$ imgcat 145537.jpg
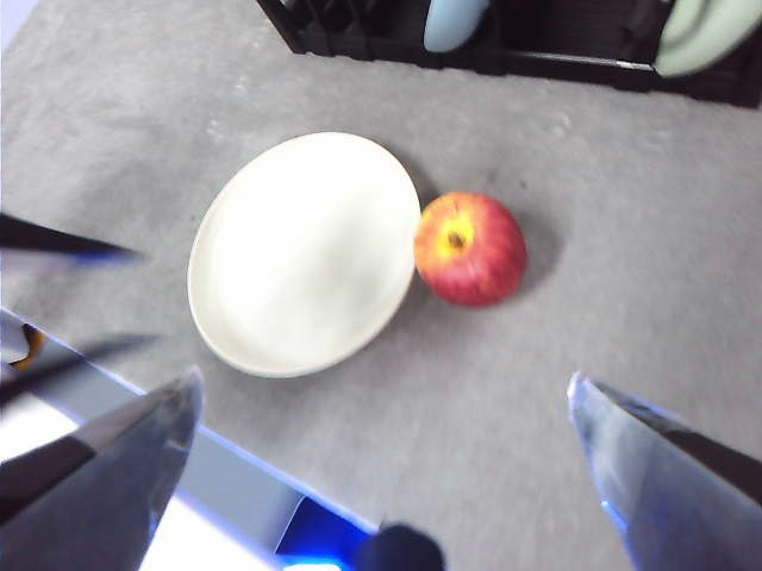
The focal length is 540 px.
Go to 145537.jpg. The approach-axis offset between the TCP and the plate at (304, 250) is 31 cm.
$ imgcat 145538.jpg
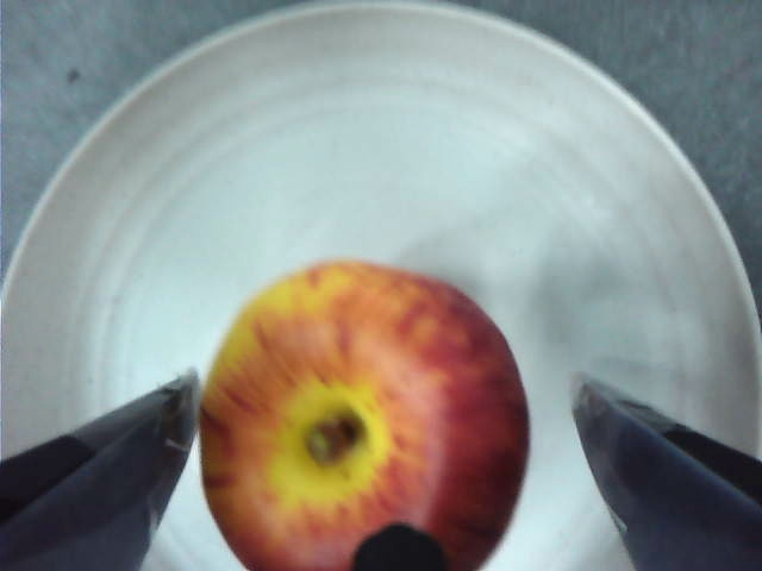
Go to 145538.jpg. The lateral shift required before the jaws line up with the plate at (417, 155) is 1 cm right.
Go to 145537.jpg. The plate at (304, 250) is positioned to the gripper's left.
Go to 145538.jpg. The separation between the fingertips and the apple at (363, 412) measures 4 cm.
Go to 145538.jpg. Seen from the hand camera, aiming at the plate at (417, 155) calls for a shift up.
